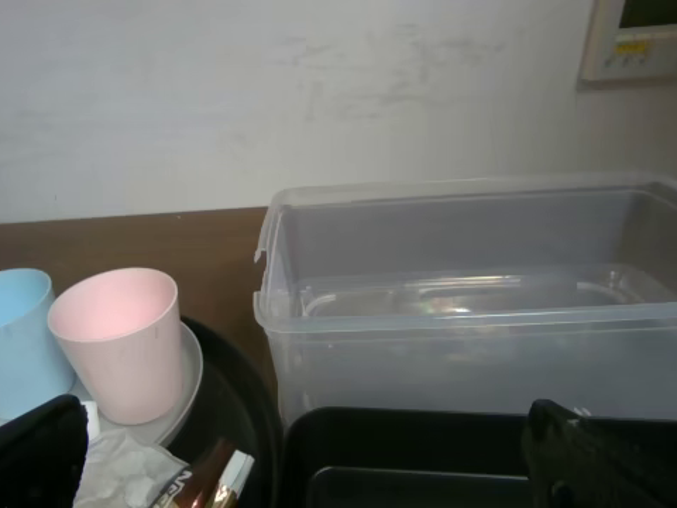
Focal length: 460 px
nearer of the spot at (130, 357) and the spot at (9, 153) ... the spot at (130, 357)
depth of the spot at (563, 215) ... 0.409 m
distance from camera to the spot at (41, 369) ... 0.287 m
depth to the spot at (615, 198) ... 0.404 m
